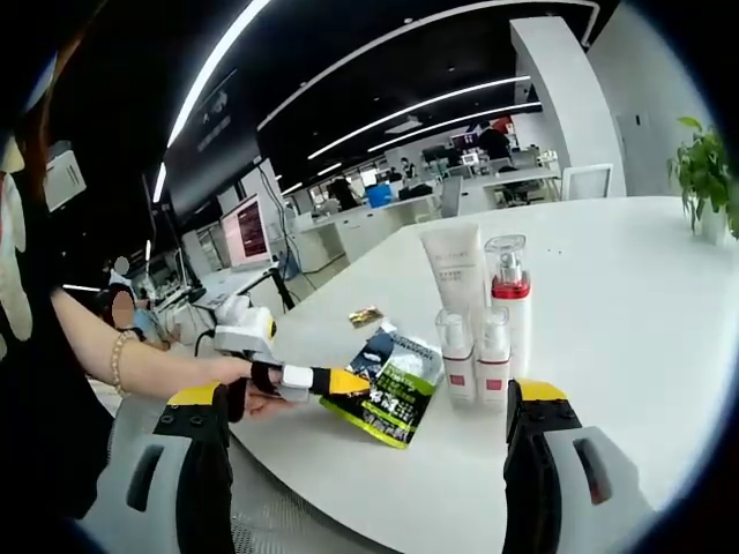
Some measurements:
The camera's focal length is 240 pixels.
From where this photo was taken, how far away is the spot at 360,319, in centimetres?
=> 51.6
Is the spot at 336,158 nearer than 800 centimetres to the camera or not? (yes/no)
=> Yes.
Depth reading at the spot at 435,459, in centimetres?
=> 18.4
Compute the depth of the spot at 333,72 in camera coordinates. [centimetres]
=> 237.7
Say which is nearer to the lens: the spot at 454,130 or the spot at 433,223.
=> spot at 433,223
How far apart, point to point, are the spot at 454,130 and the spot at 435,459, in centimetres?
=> 591.9
